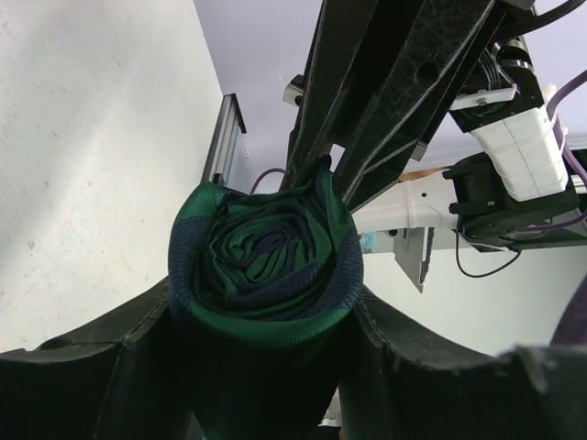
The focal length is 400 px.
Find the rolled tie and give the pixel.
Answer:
(267, 257)

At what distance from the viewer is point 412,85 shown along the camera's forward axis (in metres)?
0.147

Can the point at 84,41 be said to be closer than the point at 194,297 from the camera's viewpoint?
No

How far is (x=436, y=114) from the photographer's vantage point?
192mm

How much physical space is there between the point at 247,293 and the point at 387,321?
34 millimetres

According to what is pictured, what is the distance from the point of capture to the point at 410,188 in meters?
0.495

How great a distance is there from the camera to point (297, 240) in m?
0.111

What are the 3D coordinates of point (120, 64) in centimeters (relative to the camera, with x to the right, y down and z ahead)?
(-16.3, -14.6, 36.9)

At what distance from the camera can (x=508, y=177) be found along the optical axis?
1.301 ft

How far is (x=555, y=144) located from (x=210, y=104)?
471 mm

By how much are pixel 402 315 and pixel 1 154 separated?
0.248 metres

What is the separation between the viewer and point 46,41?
10.75 inches

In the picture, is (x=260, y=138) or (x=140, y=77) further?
(x=260, y=138)

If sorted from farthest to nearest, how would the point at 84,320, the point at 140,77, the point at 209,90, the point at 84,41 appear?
the point at 209,90 → the point at 140,77 → the point at 84,41 → the point at 84,320

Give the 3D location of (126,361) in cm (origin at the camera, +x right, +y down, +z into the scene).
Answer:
(-2.9, 2.5, 6.7)

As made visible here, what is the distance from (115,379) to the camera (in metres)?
0.063

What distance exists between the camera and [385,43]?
160 mm

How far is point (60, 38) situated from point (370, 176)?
0.846 feet
